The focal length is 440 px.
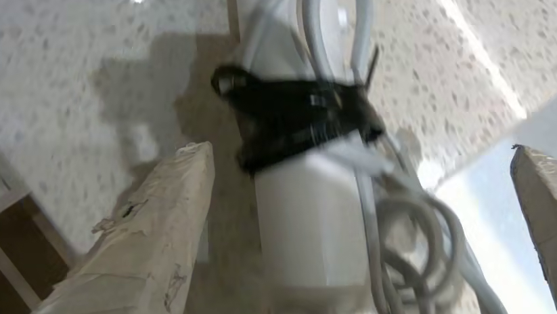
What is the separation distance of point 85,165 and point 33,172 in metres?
0.019

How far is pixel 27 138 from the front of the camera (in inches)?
7.05

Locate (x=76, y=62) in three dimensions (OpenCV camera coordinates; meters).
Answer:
(-0.079, -0.037, 0.183)

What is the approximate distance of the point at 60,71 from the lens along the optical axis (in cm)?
18.3

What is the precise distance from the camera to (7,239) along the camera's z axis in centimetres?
67.6

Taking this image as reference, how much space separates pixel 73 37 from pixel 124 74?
0.024 metres

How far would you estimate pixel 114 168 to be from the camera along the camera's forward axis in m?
0.181

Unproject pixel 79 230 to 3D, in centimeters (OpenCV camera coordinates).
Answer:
(-7.7, 2.9, 17.7)

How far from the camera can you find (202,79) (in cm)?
18.6

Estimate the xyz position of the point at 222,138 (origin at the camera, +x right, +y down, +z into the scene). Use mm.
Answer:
(-23, -7, 185)

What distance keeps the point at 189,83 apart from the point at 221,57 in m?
0.017

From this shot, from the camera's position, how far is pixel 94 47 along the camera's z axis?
18.4 centimetres

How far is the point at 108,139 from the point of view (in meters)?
0.182

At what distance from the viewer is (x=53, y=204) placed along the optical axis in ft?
0.583

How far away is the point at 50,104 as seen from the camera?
18.1 centimetres

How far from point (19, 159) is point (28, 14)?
0.057 meters
